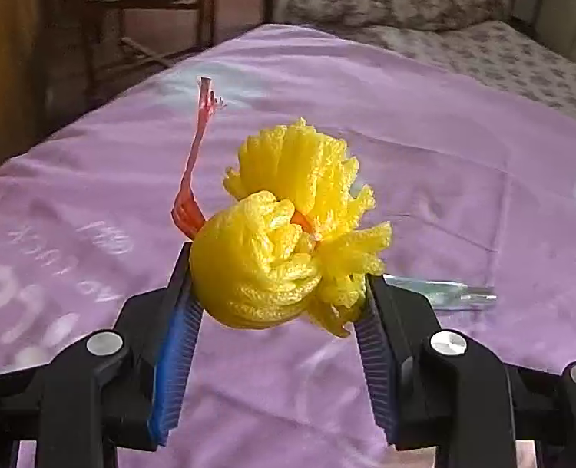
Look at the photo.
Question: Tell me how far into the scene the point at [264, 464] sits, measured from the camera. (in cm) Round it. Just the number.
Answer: 31

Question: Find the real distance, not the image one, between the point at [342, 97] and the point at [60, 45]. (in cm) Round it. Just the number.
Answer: 177

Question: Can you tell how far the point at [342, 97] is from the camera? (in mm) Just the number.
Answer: 660

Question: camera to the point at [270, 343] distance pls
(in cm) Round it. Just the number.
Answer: 39

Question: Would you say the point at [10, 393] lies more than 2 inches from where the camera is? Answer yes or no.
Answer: yes

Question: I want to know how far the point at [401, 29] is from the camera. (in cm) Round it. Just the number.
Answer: 141

